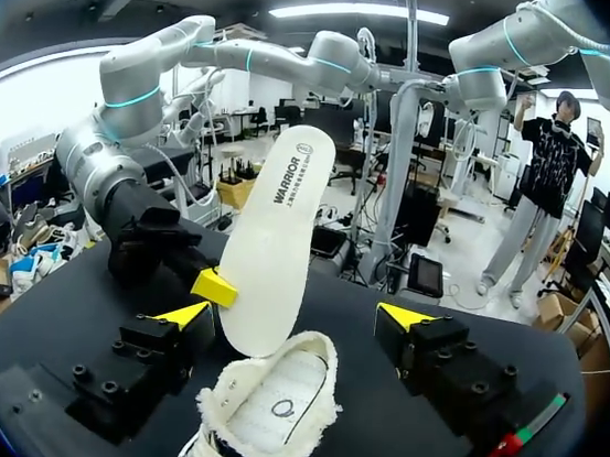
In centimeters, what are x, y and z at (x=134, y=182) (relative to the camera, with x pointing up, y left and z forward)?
(5.6, 20.9, 22.6)

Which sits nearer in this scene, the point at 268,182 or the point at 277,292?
the point at 277,292

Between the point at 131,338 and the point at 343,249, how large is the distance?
48.38 inches

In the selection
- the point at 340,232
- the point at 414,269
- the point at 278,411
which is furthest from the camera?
the point at 340,232

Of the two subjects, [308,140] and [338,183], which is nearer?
[308,140]

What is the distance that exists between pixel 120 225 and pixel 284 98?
681.1 cm

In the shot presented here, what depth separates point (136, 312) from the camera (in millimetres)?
284

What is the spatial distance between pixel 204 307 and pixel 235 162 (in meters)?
2.73

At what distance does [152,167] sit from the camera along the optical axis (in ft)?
3.32

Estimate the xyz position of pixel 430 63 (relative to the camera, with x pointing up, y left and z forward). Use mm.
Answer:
(3576, -2795, 3581)

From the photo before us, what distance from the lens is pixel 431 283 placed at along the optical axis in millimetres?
994

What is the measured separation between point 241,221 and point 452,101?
86.1 centimetres

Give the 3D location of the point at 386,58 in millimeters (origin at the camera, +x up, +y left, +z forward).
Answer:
(3566, -1769, 3749)

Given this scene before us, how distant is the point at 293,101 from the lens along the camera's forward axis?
5.67 m

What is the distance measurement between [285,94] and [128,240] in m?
6.86

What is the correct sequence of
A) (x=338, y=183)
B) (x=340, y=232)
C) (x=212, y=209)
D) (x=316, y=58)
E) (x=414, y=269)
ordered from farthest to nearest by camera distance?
(x=338, y=183) > (x=212, y=209) > (x=340, y=232) > (x=414, y=269) > (x=316, y=58)

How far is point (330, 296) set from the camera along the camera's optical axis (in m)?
0.37

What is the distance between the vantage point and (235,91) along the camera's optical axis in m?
5.12

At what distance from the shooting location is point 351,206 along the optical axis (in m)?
2.53

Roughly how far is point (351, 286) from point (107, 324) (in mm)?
423

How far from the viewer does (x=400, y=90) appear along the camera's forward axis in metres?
0.74

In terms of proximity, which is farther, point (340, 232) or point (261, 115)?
point (261, 115)

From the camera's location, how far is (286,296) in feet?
0.67
